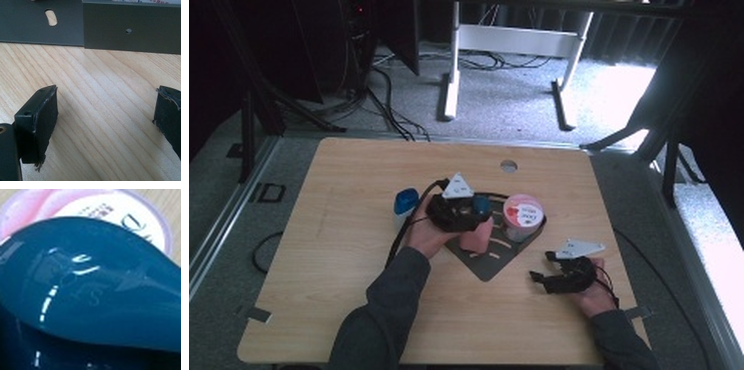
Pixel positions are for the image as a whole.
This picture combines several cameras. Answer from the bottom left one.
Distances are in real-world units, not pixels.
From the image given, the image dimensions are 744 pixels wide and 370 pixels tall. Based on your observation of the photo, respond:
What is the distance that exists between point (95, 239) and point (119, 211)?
0.15 m

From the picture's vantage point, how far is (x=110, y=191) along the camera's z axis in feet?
0.81

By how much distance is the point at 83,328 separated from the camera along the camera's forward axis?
0.08 m

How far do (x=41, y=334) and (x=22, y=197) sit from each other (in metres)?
0.16

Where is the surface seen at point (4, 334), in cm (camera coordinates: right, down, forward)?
(-2.0, 1.2, 8.8)

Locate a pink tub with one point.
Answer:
(72, 210)

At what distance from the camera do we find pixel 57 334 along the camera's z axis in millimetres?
78

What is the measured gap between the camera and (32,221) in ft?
0.71

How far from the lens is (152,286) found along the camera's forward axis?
0.08 m

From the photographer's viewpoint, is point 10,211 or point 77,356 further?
point 10,211

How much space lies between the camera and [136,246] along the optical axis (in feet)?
0.29

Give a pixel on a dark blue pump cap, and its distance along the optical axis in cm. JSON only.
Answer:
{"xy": [103, 286], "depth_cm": 7.9}

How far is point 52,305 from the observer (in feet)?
0.26

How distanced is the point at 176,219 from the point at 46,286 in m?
0.30

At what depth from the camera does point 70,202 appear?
23.4 centimetres

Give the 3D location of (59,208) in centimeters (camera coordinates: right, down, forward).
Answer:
(-1.8, -4.1, 22.9)

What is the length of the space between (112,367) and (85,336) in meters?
0.01
